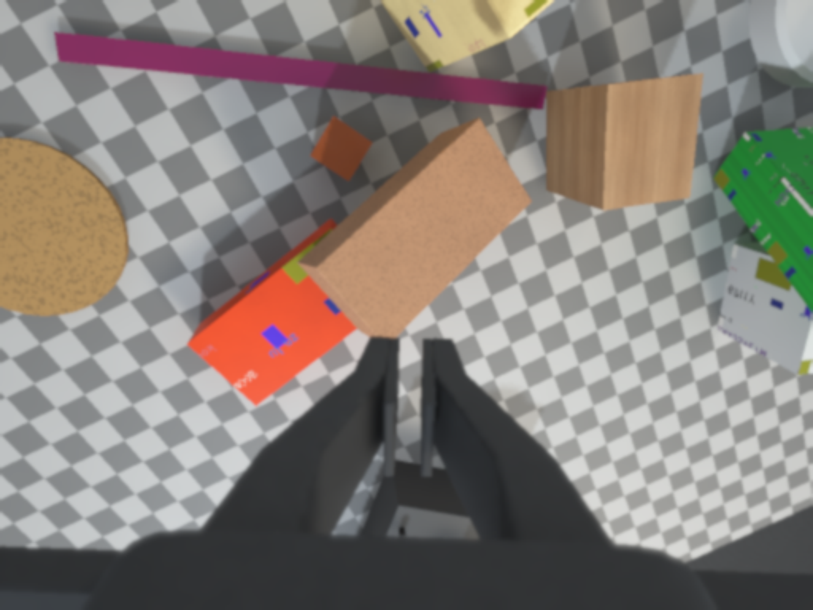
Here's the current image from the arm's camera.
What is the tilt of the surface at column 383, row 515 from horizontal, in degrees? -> About 89 degrees
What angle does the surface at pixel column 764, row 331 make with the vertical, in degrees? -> About 0 degrees
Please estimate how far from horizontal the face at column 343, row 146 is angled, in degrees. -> About 0 degrees
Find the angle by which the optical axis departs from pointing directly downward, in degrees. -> About 23 degrees
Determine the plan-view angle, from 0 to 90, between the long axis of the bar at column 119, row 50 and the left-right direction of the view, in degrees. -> About 5 degrees
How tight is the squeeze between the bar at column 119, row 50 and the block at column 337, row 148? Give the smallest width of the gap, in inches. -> About 0.5 in
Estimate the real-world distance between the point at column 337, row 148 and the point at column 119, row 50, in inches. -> About 4.2 in
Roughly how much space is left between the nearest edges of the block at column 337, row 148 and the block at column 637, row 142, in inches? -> About 3.8 in
